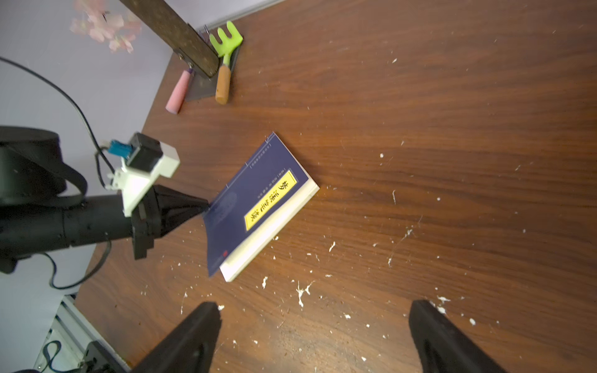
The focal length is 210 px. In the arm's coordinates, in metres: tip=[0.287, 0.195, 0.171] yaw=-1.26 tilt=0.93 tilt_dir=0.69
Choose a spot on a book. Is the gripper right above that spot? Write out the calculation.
Book: pixel (258, 193)
Spot straight below the gripper: (370, 289)
Error right in the image ≈ -0.157 m
Error up in the image ≈ 0.126 m
Image right, in the arm's axes = (cos(yaw), sin(yaw)) = (cos(-1.26), sin(-1.26)) = (0.306, -0.952)
Image up, in the arm's axes = (-sin(yaw), cos(yaw)) = (0.952, 0.306)
Move = error right × image right + error up × image up = -0.157 × (0.306, -0.952) + 0.126 × (0.952, 0.306) = (0.072, 0.188) m
Goal = tip + move = (0.287, 0.195) + (0.072, 0.188) = (0.359, 0.383) m
Length of the move = √(0.072² + 0.188²) = 0.201 m
Lined up (within 0.02 m)? 0.201 ≥ 0.02, so no
